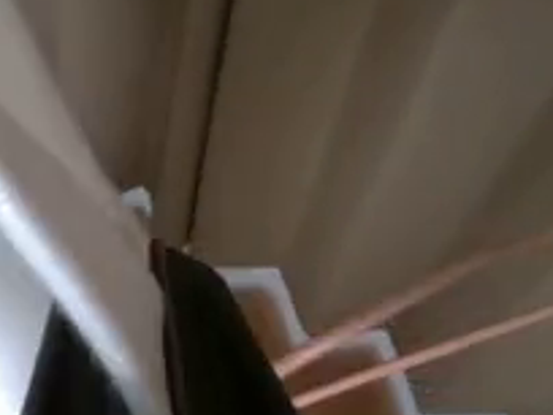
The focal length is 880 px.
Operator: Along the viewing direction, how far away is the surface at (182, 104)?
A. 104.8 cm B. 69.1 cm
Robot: A
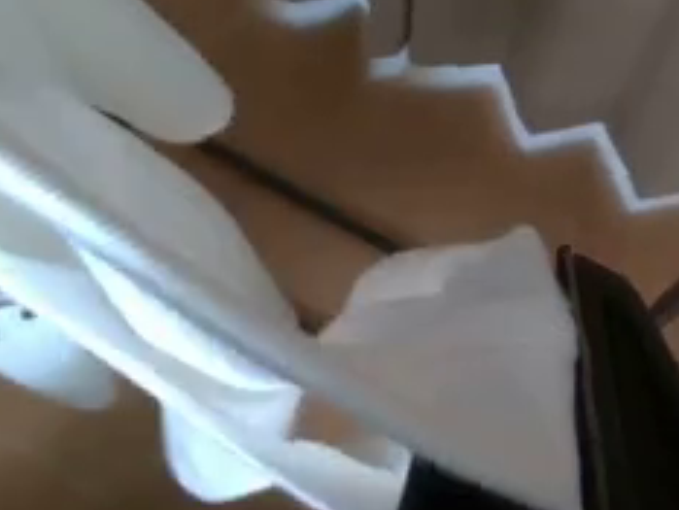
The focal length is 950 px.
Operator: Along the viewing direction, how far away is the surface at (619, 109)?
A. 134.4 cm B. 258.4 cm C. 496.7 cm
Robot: A
